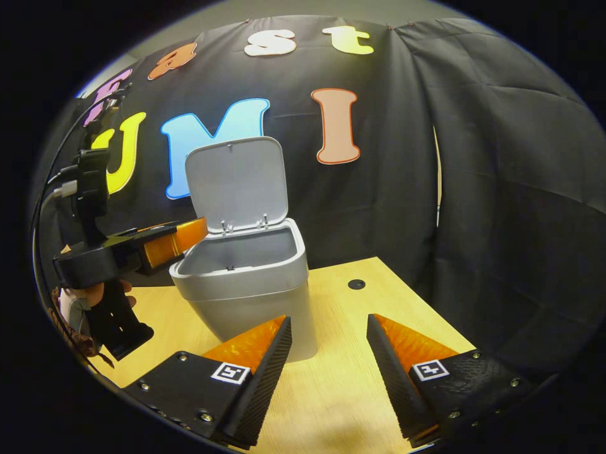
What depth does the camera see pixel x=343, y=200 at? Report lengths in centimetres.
64.9 cm.

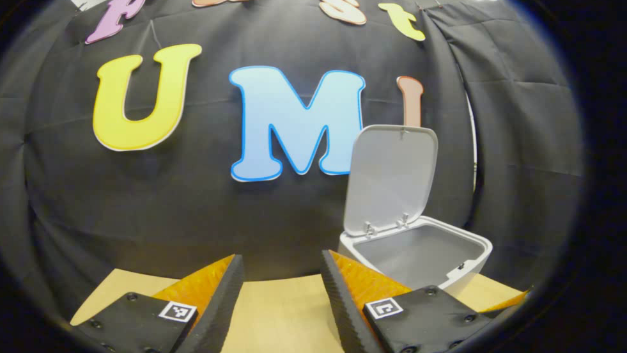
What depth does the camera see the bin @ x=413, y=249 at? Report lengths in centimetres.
37.6 cm.

